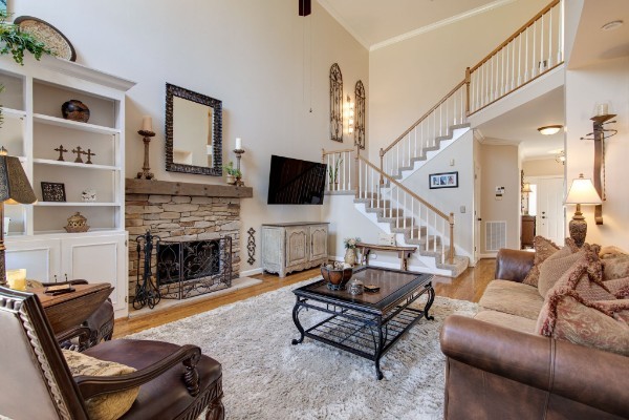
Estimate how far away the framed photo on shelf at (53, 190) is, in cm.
287.1
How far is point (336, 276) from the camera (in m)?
2.551
